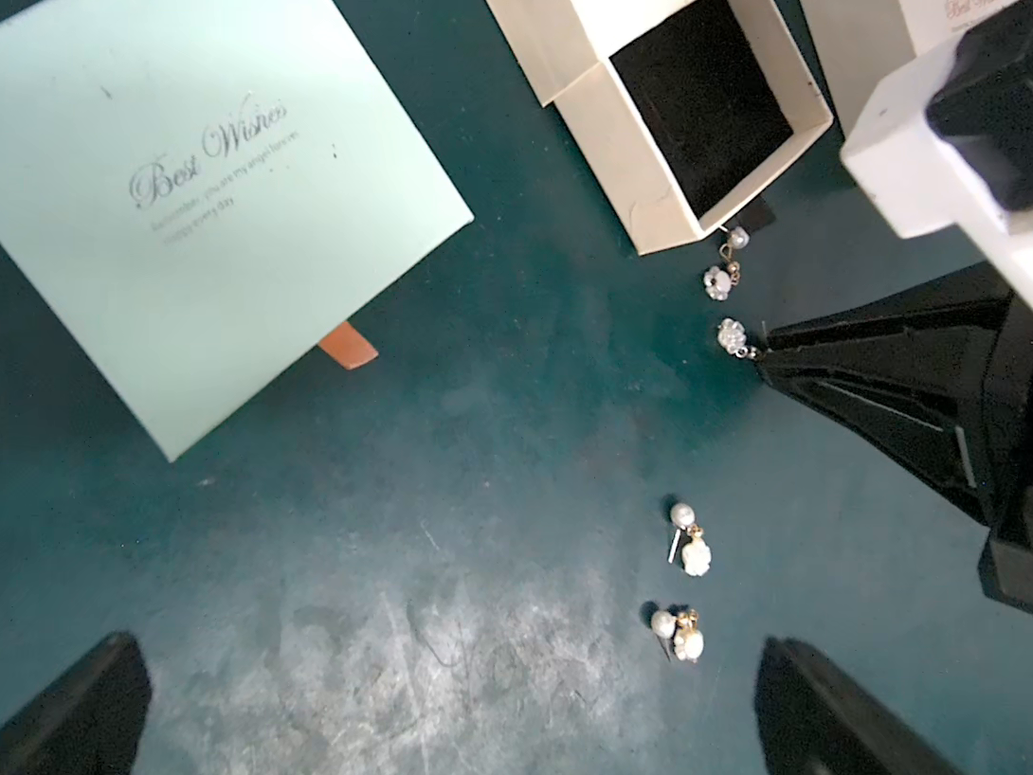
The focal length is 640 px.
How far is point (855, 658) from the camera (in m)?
0.249
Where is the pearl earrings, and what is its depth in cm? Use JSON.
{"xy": [697, 556], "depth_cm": 22.2}
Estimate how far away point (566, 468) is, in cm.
20.9
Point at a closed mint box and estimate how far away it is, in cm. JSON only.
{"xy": [175, 163], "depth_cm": 13.8}
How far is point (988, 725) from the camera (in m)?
0.275
